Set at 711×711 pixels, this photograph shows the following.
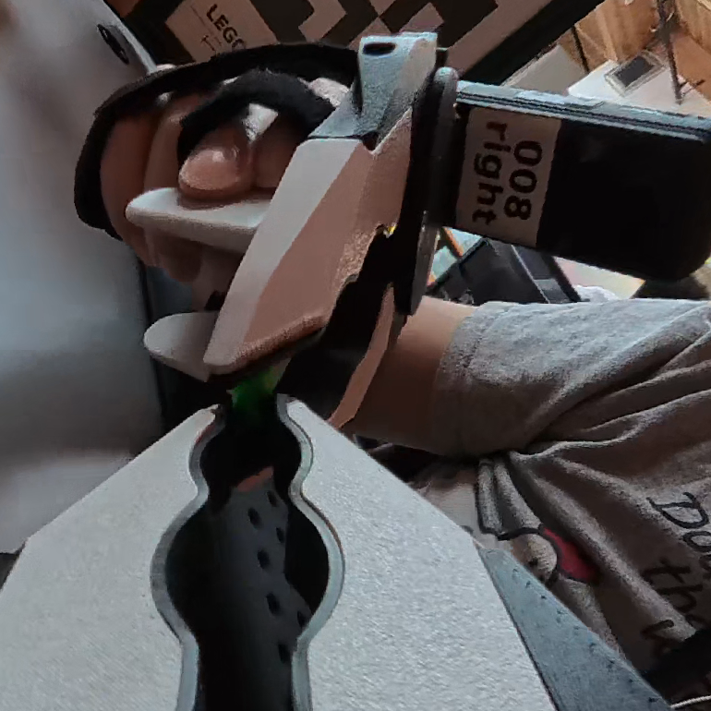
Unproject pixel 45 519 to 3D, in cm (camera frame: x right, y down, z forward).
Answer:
(-10.4, 5.4, 22.9)

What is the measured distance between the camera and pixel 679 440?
0.397 m

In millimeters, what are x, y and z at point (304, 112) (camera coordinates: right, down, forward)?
(-14, -54, 182)

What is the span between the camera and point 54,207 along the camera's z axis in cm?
36.8

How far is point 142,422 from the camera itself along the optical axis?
32.3cm

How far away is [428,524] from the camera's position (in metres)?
0.099

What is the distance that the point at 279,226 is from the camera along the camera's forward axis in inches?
5.88

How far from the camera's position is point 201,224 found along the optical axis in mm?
166

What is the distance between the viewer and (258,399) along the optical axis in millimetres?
139

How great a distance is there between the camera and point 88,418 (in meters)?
0.284

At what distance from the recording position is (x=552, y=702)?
73 mm
